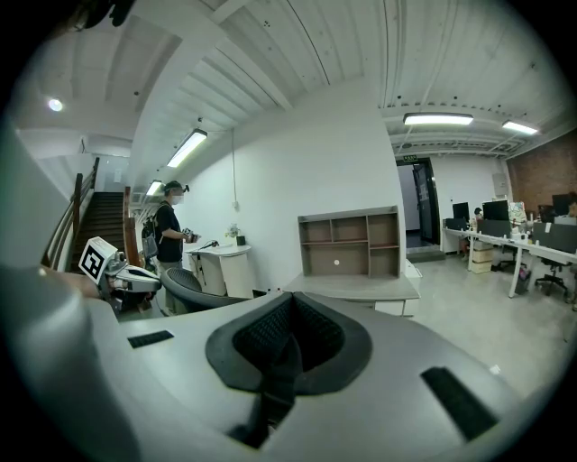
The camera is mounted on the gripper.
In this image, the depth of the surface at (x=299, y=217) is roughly 1.38 m.
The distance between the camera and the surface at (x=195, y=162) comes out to 2.61 m.
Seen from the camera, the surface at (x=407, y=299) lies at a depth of 0.67 m.
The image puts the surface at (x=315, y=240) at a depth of 1.39 m.
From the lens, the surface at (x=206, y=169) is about 2.36 m away.
